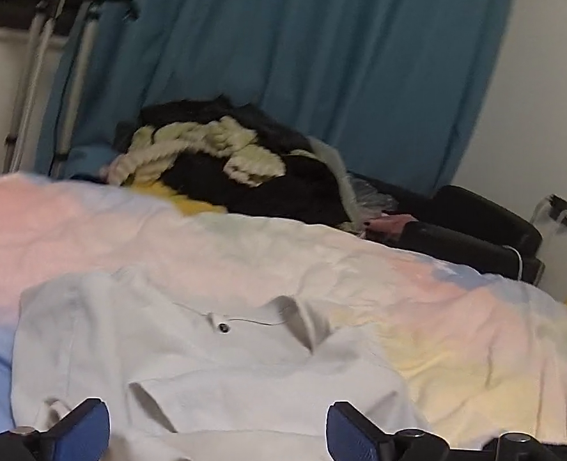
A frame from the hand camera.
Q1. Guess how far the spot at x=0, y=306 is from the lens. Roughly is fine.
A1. 32 cm.

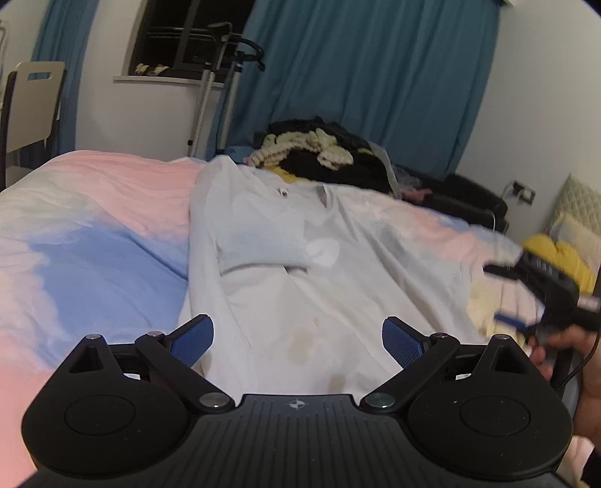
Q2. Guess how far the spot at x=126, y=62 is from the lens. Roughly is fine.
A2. 116 cm.

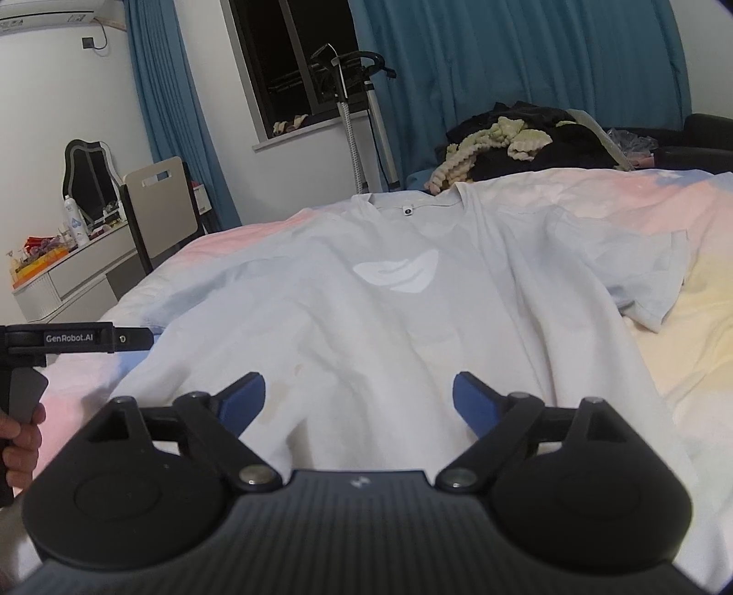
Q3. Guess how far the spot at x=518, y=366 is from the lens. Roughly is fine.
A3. 18 cm.

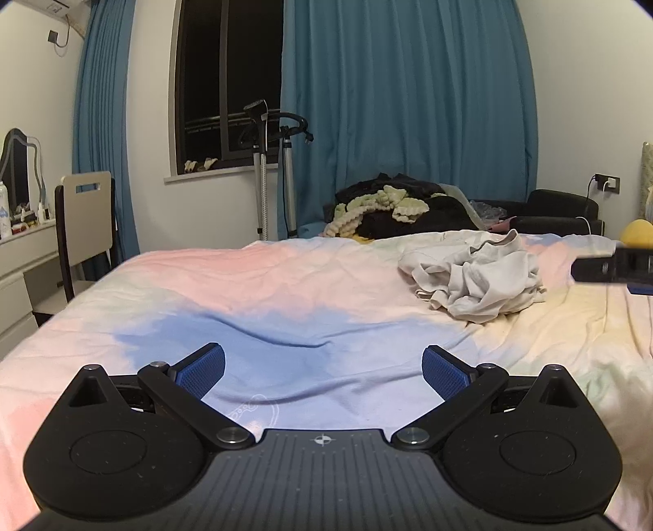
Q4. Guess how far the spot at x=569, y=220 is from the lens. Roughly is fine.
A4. 103 cm.

